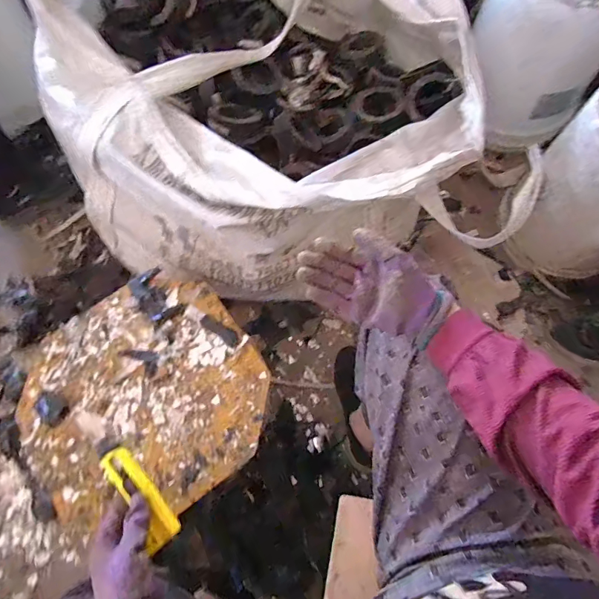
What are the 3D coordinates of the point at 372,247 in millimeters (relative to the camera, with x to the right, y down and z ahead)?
(80, -58, 464)

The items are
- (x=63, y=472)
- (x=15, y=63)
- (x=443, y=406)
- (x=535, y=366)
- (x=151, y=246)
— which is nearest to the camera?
(x=535, y=366)

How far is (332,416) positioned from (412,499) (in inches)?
16.72

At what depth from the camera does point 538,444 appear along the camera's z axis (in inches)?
14.54

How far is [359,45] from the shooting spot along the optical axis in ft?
3.482

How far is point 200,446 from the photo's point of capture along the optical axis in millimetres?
645

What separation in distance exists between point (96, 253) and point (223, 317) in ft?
1.760

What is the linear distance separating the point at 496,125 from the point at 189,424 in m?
1.009

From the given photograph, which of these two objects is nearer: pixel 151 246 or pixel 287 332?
pixel 151 246

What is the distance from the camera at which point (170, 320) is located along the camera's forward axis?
2.326ft

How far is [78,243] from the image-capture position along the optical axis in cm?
106.8

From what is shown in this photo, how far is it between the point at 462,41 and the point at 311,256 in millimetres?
581

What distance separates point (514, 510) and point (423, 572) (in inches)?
4.89

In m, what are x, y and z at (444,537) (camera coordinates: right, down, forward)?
(0.156, 0.255, 0.463)

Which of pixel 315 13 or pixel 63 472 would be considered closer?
pixel 63 472

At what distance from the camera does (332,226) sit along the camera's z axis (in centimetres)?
86.4

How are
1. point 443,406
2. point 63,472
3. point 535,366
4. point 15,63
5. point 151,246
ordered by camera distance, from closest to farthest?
point 535,366
point 443,406
point 63,472
point 151,246
point 15,63

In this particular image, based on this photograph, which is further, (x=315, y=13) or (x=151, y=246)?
(x=315, y=13)

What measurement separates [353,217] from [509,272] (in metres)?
0.432

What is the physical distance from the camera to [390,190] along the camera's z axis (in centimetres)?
66.1

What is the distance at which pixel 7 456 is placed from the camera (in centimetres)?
91.3

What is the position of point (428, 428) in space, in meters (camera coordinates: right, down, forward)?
(0.148, 0.147, 0.488)

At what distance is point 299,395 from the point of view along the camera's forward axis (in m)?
0.938
